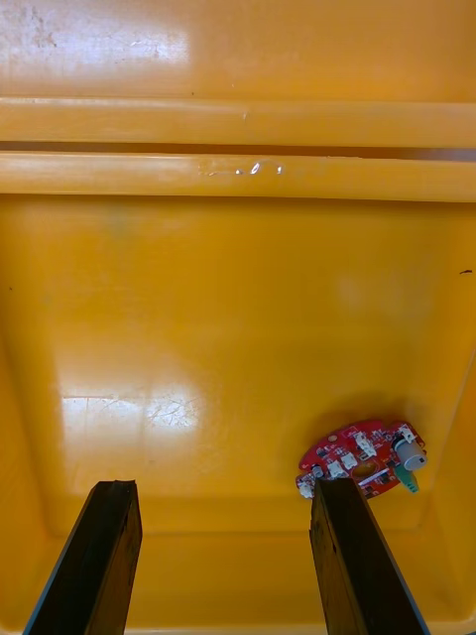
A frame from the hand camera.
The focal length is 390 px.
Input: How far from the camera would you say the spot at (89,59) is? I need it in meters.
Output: Approximately 0.184 m
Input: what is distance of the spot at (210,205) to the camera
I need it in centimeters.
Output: Approximately 21.1 cm
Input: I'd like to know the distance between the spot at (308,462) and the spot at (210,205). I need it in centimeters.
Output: Approximately 18.4 cm
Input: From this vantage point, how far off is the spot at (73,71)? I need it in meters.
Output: Approximately 0.186 m
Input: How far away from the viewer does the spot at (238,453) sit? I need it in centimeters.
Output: Approximately 28.0 cm
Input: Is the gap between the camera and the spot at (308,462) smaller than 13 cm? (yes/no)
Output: No
